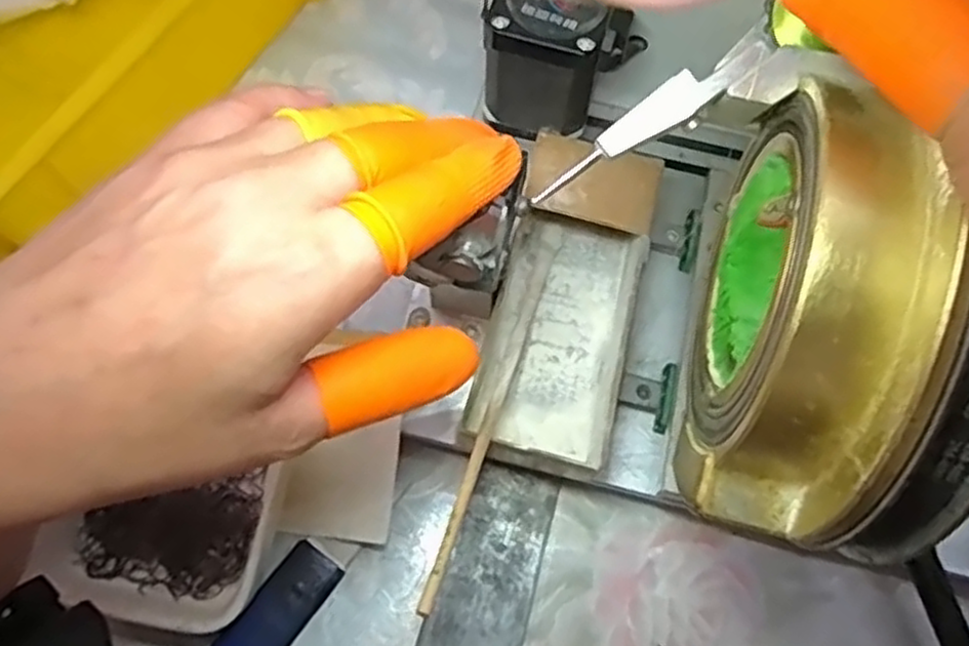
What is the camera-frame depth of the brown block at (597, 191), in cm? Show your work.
Opposite edges: (529, 169), (657, 199)
True size across the view ≈ 5.2 cm
Size in pixels = √((657 − 529)² + (199 − 169)²) = 131 px
Focal length ≈ 760 px
Depth = focal length × true size / size in pixels = 760 × 5.2 / 131 = 30.2 cm
